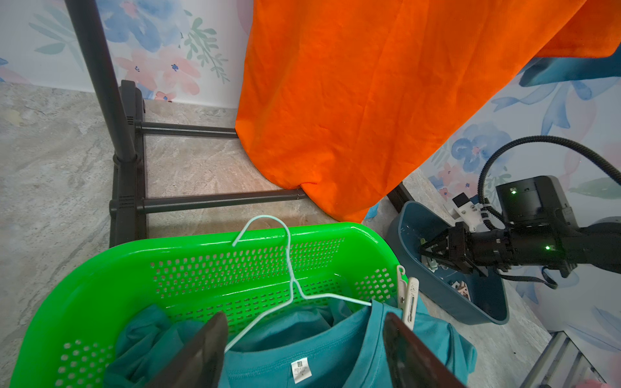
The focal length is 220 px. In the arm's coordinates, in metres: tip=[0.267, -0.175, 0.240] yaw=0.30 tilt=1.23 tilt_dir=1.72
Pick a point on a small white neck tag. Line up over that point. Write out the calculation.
Small white neck tag: pixel (300, 369)
Where the gripper would land: (245, 365)
Offset right in the picture ≈ 0.062 m
Offset up in the picture ≈ 0.000 m
Picture right, in the arm's axes = (cos(yaw), sin(yaw)) = (cos(0.30), sin(0.30)) = (0.955, 0.296)
Picture up, in the arm's axes = (-sin(yaw), cos(yaw)) = (-0.296, 0.955)
Move = offset right × picture right + offset up × picture up = 0.062 × (0.955, 0.296) + 0.000 × (-0.296, 0.955) = (0.059, 0.018) m
Target = tip + move = (0.267, -0.175) + (0.059, 0.018) = (0.326, -0.157) m
Distance to move = √(0.059² + 0.018²) = 0.062 m
Already lined up (within 0.02 m)? 0.062 ≥ 0.02, so no
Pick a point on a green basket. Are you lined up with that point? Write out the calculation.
Green basket: pixel (190, 275)
Where the gripper would land: (245, 365)
Offset right in the picture ≈ -0.073 m
Offset up in the picture ≈ 0.077 m
Picture right, in the arm's axes = (cos(yaw), sin(yaw)) = (cos(0.30), sin(0.30)) = (0.955, 0.296)
Picture up, in the arm's axes = (-sin(yaw), cos(yaw)) = (-0.296, 0.955)
Move = offset right × picture right + offset up × picture up = -0.073 × (0.955, 0.296) + 0.077 × (-0.296, 0.955) = (-0.093, 0.052) m
Target = tip + move = (0.267, -0.175) + (-0.093, 0.052) = (0.174, -0.123) m
Distance to move = √((-0.093)² + 0.052²) = 0.107 m
Lined up (within 0.02 m)? 0.107 ≥ 0.02, so no
